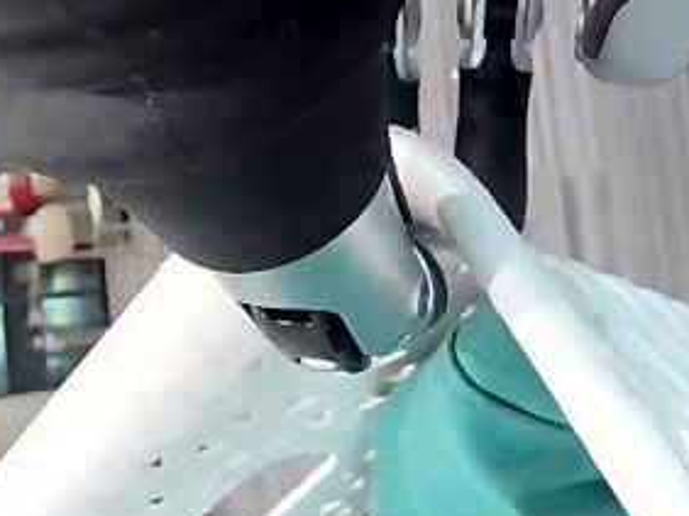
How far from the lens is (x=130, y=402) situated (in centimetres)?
13.2

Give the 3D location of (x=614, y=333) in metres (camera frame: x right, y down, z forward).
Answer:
(0.044, 0.012, 0.120)

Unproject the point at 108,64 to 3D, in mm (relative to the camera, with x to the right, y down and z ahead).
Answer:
(-18, -15, 55)

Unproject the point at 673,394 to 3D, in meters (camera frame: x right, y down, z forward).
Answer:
(0.053, 0.022, 0.119)

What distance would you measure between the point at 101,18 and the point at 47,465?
113 millimetres

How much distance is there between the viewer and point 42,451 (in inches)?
5.64

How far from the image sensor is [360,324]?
10.0 centimetres

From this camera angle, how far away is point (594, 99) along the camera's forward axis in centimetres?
105.6

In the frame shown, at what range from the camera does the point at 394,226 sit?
97 millimetres

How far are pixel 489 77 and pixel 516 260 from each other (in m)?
0.054

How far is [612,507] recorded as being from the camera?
0.122 metres

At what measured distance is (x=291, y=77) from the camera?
62 millimetres

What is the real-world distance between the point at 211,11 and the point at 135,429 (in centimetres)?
9.8

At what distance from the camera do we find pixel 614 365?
0.103m

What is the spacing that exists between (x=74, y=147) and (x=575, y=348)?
0.072 meters

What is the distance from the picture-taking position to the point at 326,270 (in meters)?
0.088

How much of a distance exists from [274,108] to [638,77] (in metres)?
0.098
